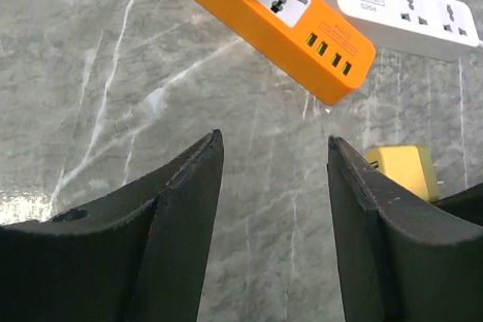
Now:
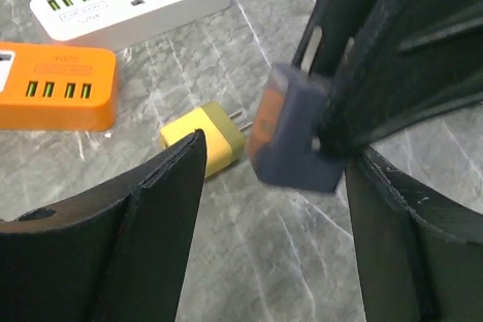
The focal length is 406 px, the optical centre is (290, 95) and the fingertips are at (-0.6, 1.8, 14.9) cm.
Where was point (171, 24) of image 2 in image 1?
[407, 48]
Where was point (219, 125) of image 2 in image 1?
[424, 167]
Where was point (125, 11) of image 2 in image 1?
[394, 19]
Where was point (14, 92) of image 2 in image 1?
[299, 34]
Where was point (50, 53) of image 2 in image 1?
[333, 18]
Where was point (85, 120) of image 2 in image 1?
[328, 89]
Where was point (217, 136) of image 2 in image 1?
[420, 176]
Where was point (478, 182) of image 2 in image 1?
out of view
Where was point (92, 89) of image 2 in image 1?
[350, 70]
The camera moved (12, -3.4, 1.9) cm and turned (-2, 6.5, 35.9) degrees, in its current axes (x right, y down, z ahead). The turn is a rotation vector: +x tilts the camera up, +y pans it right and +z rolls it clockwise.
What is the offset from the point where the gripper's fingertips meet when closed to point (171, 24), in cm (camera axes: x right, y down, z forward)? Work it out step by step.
Same point in image 1: (407, 48)
Lens distortion: small
With the camera's turn undone = (407, 48) rotated by (2, -6.5, -35.9) degrees = (309, -10)
Disparity in x = 309 - 171 = 138 px
Pixels from centre = 309 - 290 = 19 px
Depth = (focal length × move right - pixels from centre × move ahead) / disparity = (406 × 12 - 19 × 1.9) / 138 = (4872 - 36.1) / 138 = 4835.9 / 138 = 35.0 cm
Right of the camera = (x - centre x) × depth / focal length = (171 - 290) × 35.0 / 406 = -10.3 cm
Down from the camera = (y - centre y) × depth / focal length = (24 - 95) × 35.0 / 406 = -6.1 cm
From the fingertips = (right, down, depth) - fingertips = (-10.3, -6.1, 35.0) - (-0.6, 1.8, 14.9) = (-9.7, -7.9, 20.1) cm
Would closing now pinch that exact spot? no
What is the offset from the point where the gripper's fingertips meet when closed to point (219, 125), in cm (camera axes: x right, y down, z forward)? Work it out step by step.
Same point in image 1: (424, 167)
Lens distortion: small
With the camera's turn undone = (424, 167) rotated by (2, -6.5, -35.9) degrees = (389, 76)
Disparity in x = 389 - 219 = 170 px
Pixels from centre = 389 - 290 = 99 px
Depth = (focal length × move right - pixels from centre × move ahead) / disparity = (406 × 12 - 99 × 1.9) / 170 = (4872 - 188.1) / 170 = 4683.9 / 170 = 27.6 cm
Right of the camera = (x - centre x) × depth / focal length = (219 - 290) × 27.6 / 406 = -4.8 cm
Down from the camera = (y - centre y) × depth / focal length = (125 - 95) × 27.6 / 406 = 2.0 cm
From the fingertips = (right, down, depth) - fingertips = (-4.8, 2.0, 27.6) - (-0.6, 1.8, 14.9) = (-4.2, 0.2, 12.7) cm
Would closing now pinch that exact spot? no
